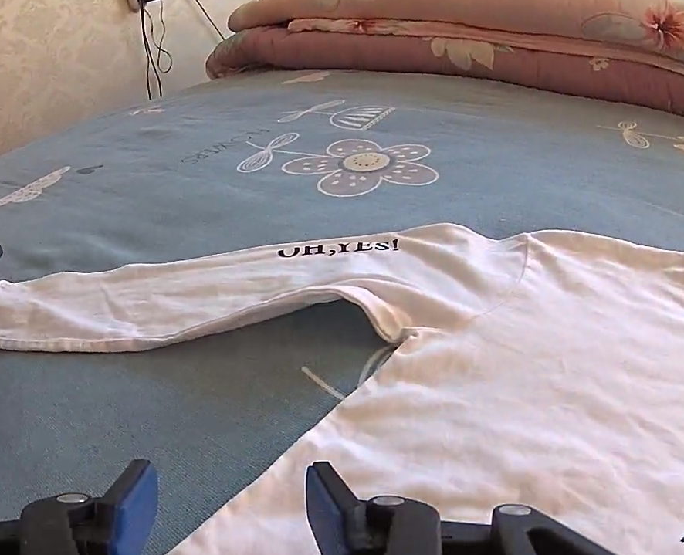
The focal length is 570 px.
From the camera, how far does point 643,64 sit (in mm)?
787

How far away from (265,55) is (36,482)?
1191 millimetres

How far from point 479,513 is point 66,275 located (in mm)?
390

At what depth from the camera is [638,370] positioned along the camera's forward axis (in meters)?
0.299

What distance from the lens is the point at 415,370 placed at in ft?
1.008

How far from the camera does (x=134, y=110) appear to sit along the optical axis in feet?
3.606

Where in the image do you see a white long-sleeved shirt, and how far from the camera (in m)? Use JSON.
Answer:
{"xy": [562, 397], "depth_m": 0.287}

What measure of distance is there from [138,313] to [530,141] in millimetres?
500

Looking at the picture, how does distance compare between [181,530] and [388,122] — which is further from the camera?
[388,122]

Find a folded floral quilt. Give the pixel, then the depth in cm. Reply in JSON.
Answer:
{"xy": [562, 36], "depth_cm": 87.1}

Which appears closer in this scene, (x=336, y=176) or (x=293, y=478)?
(x=293, y=478)

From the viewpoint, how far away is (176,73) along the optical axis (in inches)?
72.25

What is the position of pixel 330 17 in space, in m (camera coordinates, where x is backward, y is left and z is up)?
(-1.163, 0.004, 0.565)

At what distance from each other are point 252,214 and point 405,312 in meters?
0.237

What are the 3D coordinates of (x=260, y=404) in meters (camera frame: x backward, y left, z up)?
(-0.303, 0.043, -0.068)

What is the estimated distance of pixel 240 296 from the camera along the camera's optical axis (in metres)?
0.395

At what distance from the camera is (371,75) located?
1.070 m

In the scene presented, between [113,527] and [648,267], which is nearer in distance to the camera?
[113,527]

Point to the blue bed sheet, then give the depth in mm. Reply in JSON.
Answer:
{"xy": [115, 174], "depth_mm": 702}

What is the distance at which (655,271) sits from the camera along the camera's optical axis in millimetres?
390
